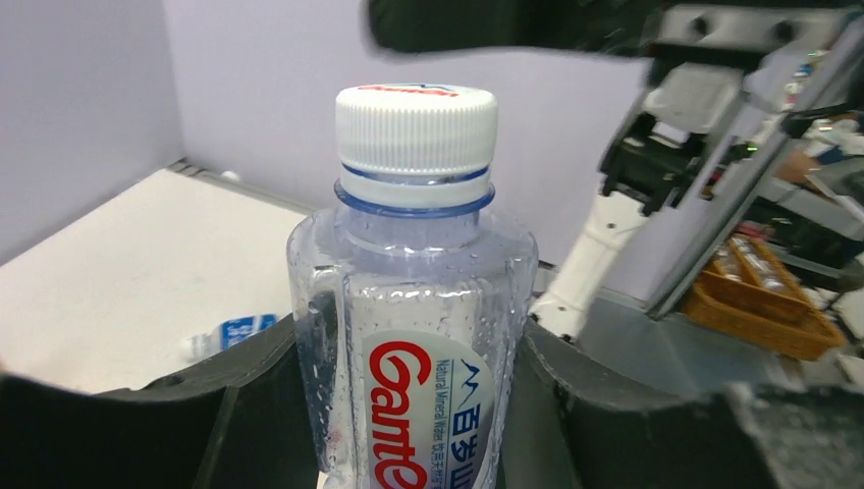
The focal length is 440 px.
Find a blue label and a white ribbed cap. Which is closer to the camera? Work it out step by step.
Blue label: at (229, 332), depth ~ 56.8 cm
White ribbed cap: at (416, 127), depth ~ 7.3 cm
Depths: 7.3 < 56.8
Closer to the camera: white ribbed cap
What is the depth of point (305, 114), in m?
0.835
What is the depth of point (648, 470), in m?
0.047
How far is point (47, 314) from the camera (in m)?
0.594
